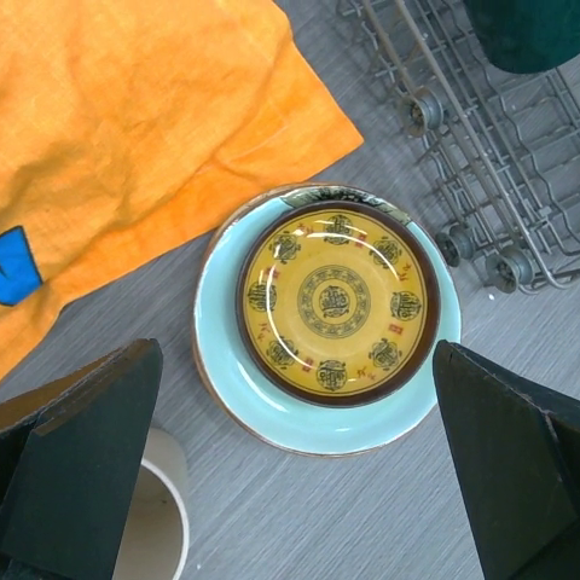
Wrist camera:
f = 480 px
Query: Which one's closer to my fingers, the beige cup at (156, 534) or the dark teal mug at (527, 36)?
Result: the beige cup
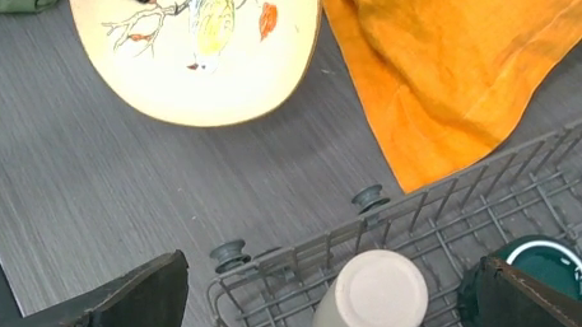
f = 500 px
Query: Which one's closer to my fingers, the cup at (367, 320) or the cream plate at (214, 55)?
Result: the cup
